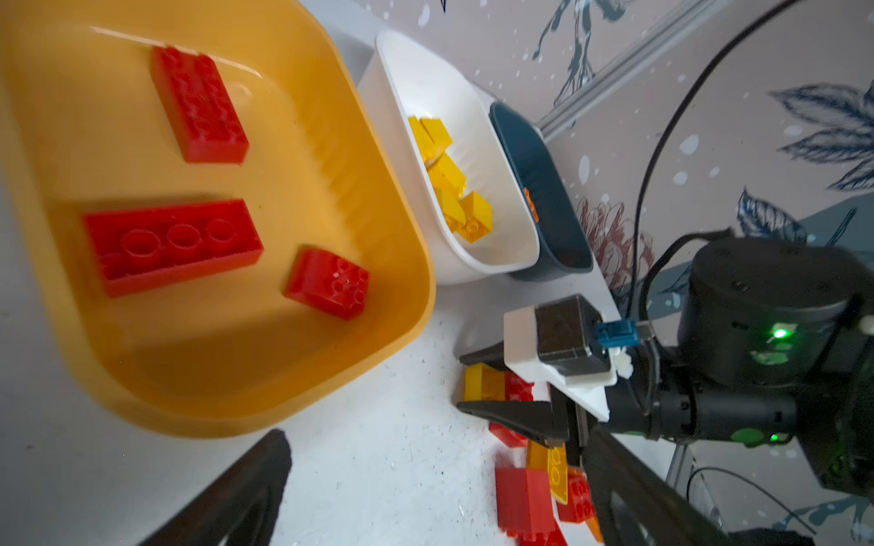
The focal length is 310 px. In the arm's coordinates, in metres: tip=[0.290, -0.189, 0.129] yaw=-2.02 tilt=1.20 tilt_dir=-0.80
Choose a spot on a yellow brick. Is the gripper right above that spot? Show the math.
Yellow brick: pixel (475, 205)
Where the gripper would land: (294, 461)
Offset right in the image: about 0.122 m
Offset up in the image: about 0.230 m
Image right, in the arm's axes = (cos(yaw), sin(yaw)) = (cos(-2.02), sin(-2.02)) = (-0.434, -0.901)
Image up, in the arm's axes = (-sin(yaw), cos(yaw)) = (0.901, -0.434)
Move = offset right * image right + offset up * image up = 0.122 * (-0.434, -0.901) + 0.230 * (0.901, -0.434) = (0.154, -0.210) m
Target = tip + move = (0.290, -0.189) + (0.154, -0.210) = (0.444, -0.399) m
Distance to move = sqrt(0.154^2 + (-0.210)^2) = 0.260 m
Lined up (within 0.02 m)? 0.260 >= 0.02, so no
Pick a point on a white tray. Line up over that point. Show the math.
White tray: pixel (411, 84)
Where the gripper would land: (294, 461)
Offset right in the image: about 0.029 m
Offset up in the image: about 0.352 m
Image right, in the arm's axes = (cos(yaw), sin(yaw)) = (cos(-2.02), sin(-2.02)) = (-0.434, -0.901)
Image up, in the arm's axes = (-sin(yaw), cos(yaw)) = (0.901, -0.434)
Move = offset right * image right + offset up * image up = 0.029 * (-0.434, -0.901) + 0.352 * (0.901, -0.434) = (0.305, -0.179) m
Target = tip + move = (0.290, -0.189) + (0.305, -0.179) = (0.595, -0.368) m
Distance to move = sqrt(0.305^2 + (-0.179)^2) = 0.354 m
Lined up to begin with (within 0.02 m)? 0.354 >= 0.02, so no
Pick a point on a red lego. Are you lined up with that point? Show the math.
Red lego: pixel (205, 122)
Where the gripper would land: (294, 461)
Offset right in the image: about -0.103 m
Offset up in the image: about 0.154 m
Image right, in the arm's axes = (cos(yaw), sin(yaw)) = (cos(-2.02), sin(-2.02)) = (-0.434, -0.901)
Image up, in the arm's axes = (-sin(yaw), cos(yaw)) = (0.901, -0.434)
Move = offset right * image right + offset up * image up = -0.103 * (-0.434, -0.901) + 0.154 * (0.901, -0.434) = (0.183, 0.026) m
Target = tip + move = (0.290, -0.189) + (0.183, 0.026) = (0.473, -0.163) m
Distance to move = sqrt(0.183^2 + 0.026^2) = 0.185 m
Lined up (within 0.02 m)? 0.185 >= 0.02, so no
